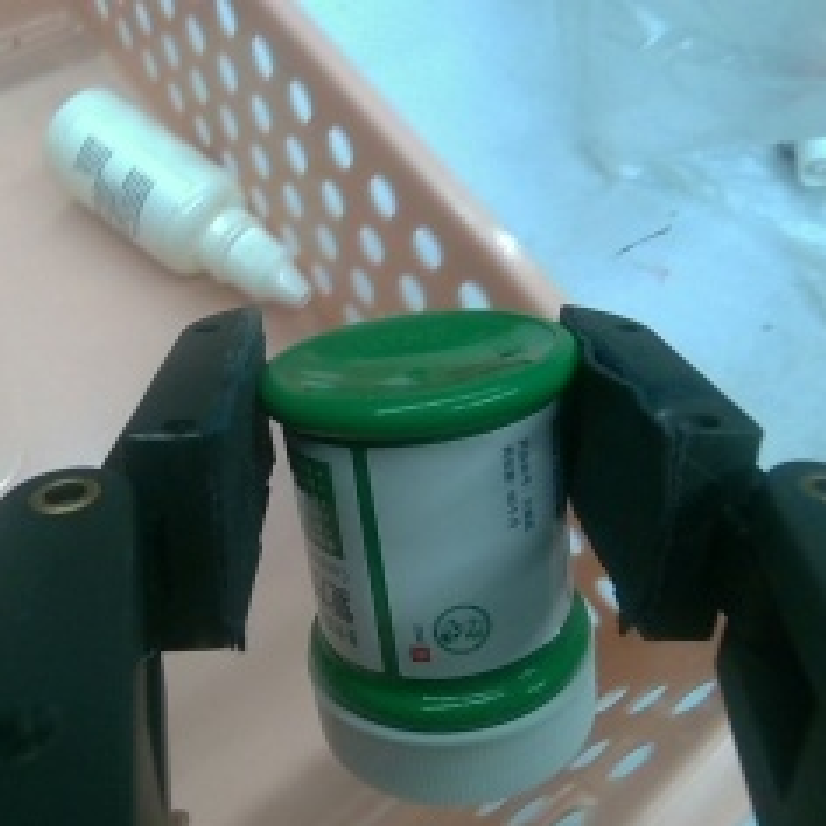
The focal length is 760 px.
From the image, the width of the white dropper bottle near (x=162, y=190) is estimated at 0.029 metres.
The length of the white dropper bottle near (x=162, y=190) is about 0.082 metres.
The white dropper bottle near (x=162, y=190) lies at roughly 0.196 metres from the camera.
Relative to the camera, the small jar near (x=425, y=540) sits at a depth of 0.091 metres.
